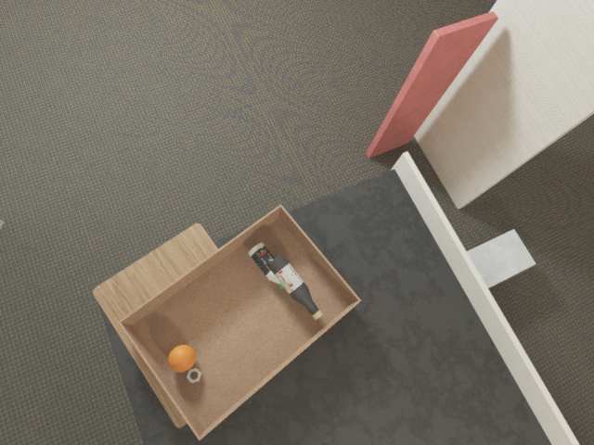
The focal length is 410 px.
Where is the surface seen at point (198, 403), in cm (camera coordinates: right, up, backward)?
(-29.8, -54.8, -122.6)

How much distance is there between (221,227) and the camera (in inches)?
88.36

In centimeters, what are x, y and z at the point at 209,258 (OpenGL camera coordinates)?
(-27.0, -11.0, -125.1)

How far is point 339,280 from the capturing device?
4.253 ft

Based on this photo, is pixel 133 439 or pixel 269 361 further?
pixel 133 439

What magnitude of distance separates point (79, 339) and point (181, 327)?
40.25 inches

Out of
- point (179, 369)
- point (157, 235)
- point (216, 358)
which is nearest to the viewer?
point (179, 369)

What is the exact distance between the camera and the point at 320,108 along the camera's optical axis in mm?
2551

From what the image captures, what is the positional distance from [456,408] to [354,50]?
7.404 ft

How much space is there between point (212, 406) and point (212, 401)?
0.042 ft

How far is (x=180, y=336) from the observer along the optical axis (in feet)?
4.202

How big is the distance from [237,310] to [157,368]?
11.41 inches

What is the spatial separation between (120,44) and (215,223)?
4.389 feet

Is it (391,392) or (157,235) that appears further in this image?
(157,235)

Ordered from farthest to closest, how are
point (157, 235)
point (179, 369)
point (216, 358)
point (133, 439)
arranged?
1. point (157, 235)
2. point (133, 439)
3. point (216, 358)
4. point (179, 369)

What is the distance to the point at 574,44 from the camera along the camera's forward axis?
1428 millimetres

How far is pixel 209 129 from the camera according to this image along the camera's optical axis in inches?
95.57

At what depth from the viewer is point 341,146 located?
248.2cm

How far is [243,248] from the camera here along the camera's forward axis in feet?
4.561

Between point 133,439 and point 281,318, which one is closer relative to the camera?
point 281,318

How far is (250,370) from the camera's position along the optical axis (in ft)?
4.169

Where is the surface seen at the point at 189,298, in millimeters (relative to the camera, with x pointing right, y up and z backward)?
(-349, -246, -1321)

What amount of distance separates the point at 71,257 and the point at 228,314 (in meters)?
1.249
